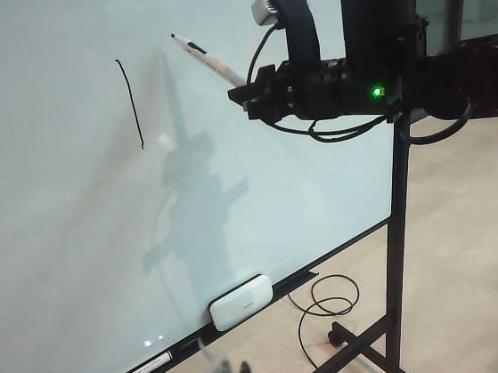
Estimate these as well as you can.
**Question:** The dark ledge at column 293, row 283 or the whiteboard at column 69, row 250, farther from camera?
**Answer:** The dark ledge.

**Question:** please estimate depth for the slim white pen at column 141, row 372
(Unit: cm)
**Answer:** Approx. 67.4 centimeters.

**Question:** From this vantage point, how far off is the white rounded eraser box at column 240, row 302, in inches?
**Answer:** Approx. 29.3 inches.

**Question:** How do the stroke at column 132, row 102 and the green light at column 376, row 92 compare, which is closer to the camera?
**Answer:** The green light.

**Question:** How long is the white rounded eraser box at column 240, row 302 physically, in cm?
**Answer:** Approx. 13.5 centimeters.

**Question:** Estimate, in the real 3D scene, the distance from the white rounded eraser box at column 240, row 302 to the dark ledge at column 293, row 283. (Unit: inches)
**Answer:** Approx. 5.6 inches.

